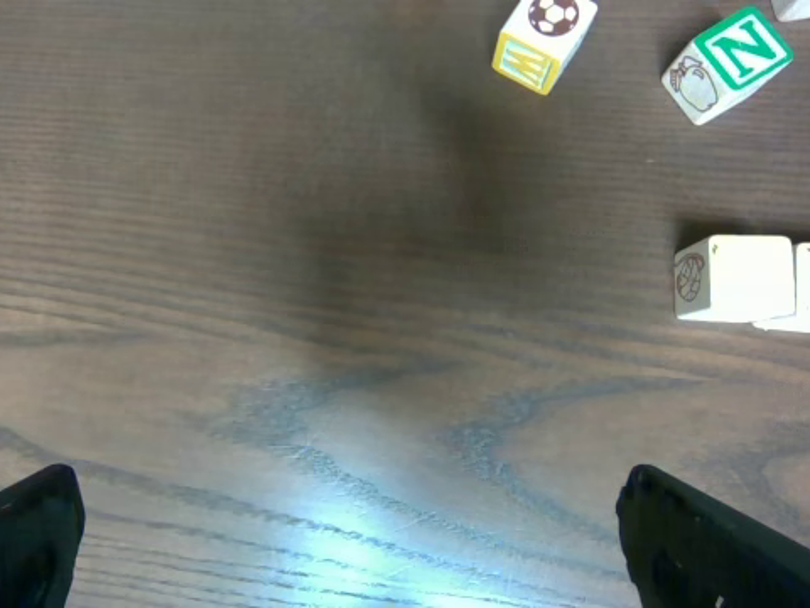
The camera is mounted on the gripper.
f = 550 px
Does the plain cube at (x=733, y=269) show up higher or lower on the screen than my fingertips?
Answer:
In the image, the plain cube at (x=733, y=269) appears higher than the fingertips.
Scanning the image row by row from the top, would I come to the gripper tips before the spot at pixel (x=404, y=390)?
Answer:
No.
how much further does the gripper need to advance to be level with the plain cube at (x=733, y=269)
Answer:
The approach-axis offset between the TCP and the plain cube at (x=733, y=269) is 12.2cm.
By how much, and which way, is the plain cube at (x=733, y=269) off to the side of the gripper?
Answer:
The TCP must translate sideways to align with the plain cube at (x=733, y=269), by 14.9cm to the right.
